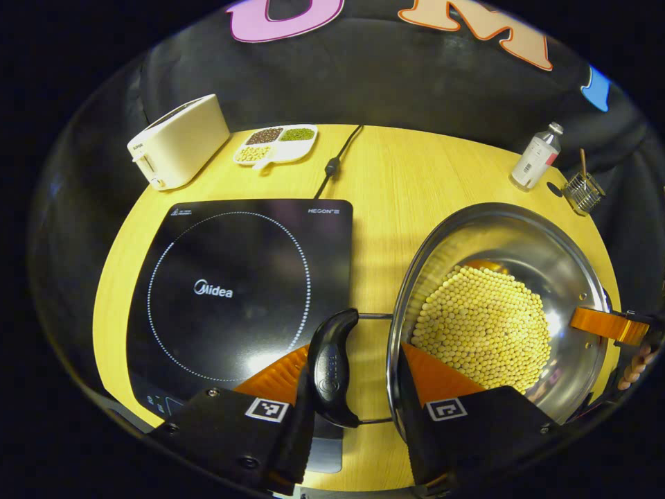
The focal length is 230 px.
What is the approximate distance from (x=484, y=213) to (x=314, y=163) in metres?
0.298

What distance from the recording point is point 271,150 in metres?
0.376

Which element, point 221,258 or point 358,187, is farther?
point 358,187

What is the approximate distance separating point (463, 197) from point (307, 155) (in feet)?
0.943

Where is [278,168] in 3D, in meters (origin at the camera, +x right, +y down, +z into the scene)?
(-0.100, -0.162, 0.362)

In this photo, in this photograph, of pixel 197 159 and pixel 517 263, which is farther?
pixel 197 159

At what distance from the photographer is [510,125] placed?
1.002 ft

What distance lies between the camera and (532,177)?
268 mm

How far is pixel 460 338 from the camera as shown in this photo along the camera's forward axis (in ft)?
0.505

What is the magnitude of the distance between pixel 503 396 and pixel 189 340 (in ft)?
0.802

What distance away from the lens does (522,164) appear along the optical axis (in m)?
0.273

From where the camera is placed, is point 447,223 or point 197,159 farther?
point 197,159

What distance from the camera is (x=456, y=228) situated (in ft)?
0.483

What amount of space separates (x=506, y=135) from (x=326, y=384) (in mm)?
620

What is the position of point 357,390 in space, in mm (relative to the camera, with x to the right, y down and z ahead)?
(21, 160, 179)

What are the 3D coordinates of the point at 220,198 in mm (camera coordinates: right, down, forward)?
(-192, -98, 334)

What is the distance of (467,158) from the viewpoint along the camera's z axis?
36.5 cm

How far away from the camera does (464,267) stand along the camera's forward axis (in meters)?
0.188

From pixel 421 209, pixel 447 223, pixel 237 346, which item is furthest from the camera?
pixel 421 209

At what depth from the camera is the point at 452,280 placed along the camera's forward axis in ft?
0.604

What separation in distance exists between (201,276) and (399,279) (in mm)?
223

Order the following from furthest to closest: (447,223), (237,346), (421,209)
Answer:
(421,209)
(237,346)
(447,223)

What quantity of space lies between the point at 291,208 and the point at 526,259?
0.274m
